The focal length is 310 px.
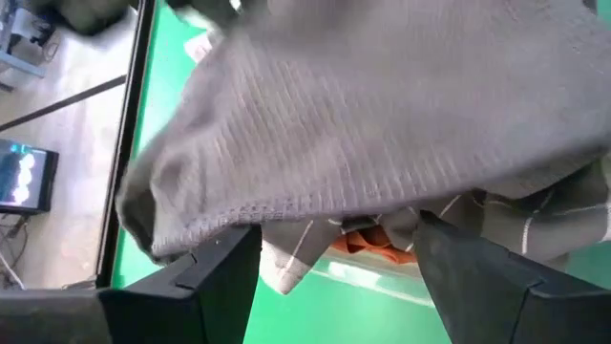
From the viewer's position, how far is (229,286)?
2.87 inches

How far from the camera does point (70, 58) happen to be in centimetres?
238.8

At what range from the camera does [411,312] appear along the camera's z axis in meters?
0.285

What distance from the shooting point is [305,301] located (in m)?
0.333

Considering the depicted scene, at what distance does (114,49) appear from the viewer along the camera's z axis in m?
2.128

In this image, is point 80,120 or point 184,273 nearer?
point 184,273

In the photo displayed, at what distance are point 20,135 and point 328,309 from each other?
10.462ft

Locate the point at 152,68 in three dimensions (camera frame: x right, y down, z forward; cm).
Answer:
(-28.7, -19.7, 56.3)

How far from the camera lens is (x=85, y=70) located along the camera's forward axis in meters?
2.234

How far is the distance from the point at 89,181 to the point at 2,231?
0.980m

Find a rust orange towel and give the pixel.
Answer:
[368,242]

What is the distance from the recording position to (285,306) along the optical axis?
1.123ft

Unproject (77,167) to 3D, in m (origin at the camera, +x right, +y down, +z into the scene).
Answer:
(-1.504, -0.051, 1.994)

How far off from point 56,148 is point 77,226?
2.349 ft

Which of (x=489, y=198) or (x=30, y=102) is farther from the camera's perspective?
(x=30, y=102)

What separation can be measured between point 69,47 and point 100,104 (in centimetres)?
85.4

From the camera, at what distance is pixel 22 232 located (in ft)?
6.925

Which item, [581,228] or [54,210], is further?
[54,210]

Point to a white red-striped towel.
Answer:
(285, 253)
